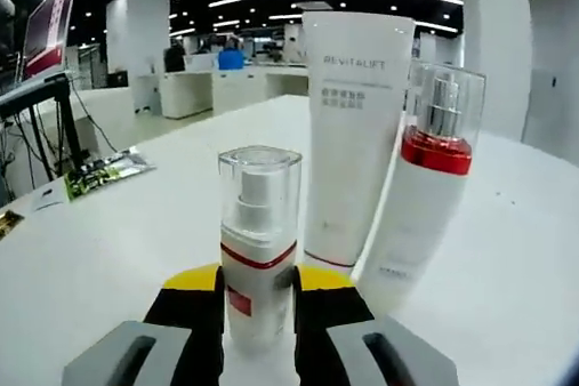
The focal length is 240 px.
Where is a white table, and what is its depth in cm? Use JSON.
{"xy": [96, 268], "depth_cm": 17.1}
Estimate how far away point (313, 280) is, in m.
0.09
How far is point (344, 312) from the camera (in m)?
0.07
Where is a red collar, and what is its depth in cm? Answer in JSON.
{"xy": [436, 153], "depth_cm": 8.5}
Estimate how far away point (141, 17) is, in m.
3.60
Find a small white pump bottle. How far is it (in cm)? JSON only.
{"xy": [257, 246], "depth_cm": 8.8}
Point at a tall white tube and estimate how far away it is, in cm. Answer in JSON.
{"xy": [352, 137], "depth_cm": 11.5}
